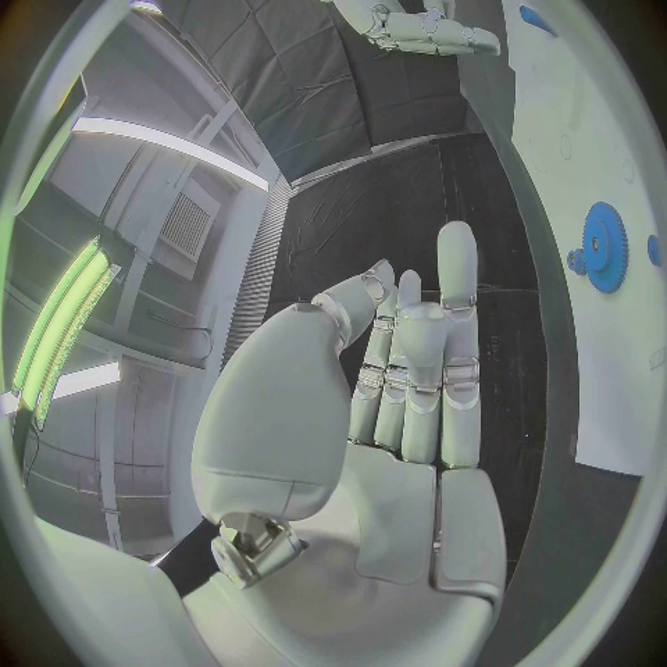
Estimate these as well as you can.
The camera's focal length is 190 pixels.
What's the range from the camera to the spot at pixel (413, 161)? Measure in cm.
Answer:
Depth: 89.9 centimetres.
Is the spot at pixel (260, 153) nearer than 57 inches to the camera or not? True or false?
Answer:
False
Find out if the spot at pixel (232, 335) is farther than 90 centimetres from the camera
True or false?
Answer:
True
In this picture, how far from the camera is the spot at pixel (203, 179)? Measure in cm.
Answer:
Around 137.1 centimetres.
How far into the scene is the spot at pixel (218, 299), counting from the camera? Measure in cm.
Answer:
It's about 145.0 centimetres away.
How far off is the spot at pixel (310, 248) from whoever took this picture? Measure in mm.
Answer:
That's 1068 millimetres.
